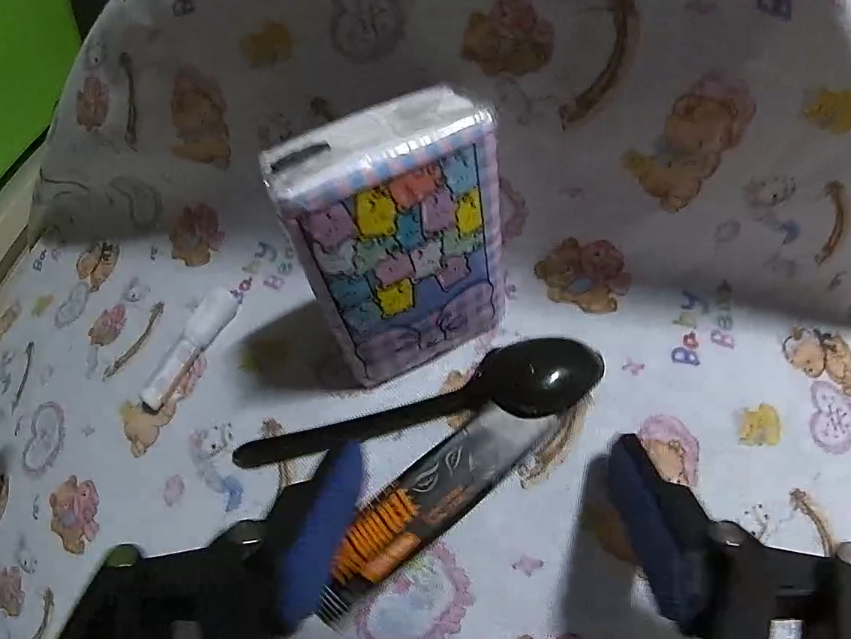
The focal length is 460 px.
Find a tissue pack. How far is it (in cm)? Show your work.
Position in the image: (397, 236)
Edges: (306, 276), (498, 188)
Apparent size = sqrt((498 - 306)**2 + (276 - 188)**2) = 211 px
True size ~ 5.0 cm
Distance from the camera = focal length * true size / apparent size = 460 * 5.0 / 211 = 10.9 cm
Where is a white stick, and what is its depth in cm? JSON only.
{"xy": [190, 345], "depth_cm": 14.6}
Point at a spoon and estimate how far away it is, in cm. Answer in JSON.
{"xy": [457, 397], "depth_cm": 13.5}
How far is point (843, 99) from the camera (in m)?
0.087
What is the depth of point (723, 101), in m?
0.101
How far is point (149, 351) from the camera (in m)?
0.146
